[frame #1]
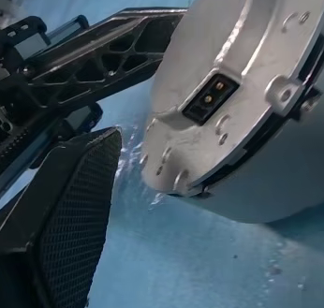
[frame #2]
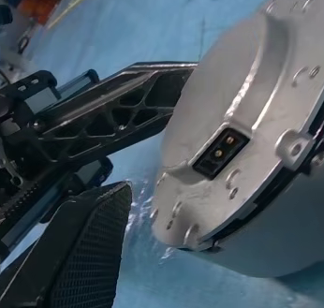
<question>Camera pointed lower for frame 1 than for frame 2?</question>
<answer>Yes</answer>
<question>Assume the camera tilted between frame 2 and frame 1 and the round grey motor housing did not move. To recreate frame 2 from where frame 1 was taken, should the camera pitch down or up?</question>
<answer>Up</answer>
